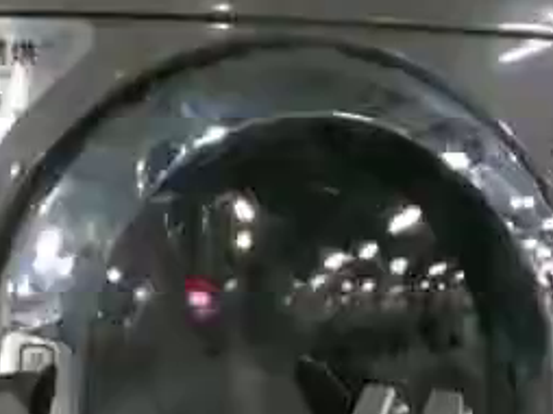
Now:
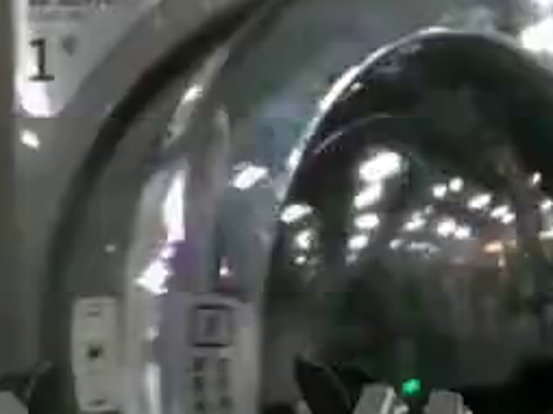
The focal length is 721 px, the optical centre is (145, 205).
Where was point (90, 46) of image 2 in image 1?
[14, 104]
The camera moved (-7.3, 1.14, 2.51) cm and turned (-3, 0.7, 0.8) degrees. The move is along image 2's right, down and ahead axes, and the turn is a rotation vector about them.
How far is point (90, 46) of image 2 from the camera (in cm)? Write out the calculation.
In image 1: (14, 104)
Lens distortion: small
With the camera's turn undone = (14, 104) rotated by (3, -0.7, -0.8) degrees = (2, 67)
Parallax in x = 2 - 90 = -88 px
Pixels from centre = 2 - 145 = -143 px
Depth = (focal length * move right - pixels from centre * move ahead) / parallax = (721 * (-7.3) - (-143) * 2.51) / (-88) = (-5263.3 - (-358.93)) / (-88) = -4904.37 / (-88) = 55.7 cm
